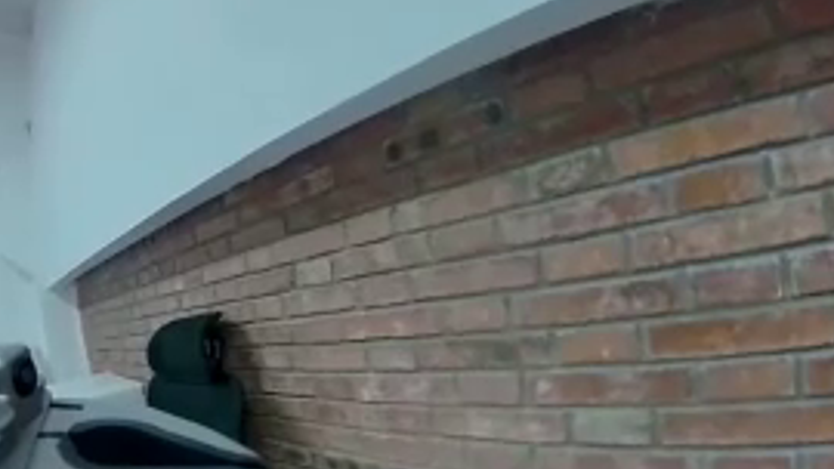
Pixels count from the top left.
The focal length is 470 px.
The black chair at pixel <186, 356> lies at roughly 994 mm from the camera.
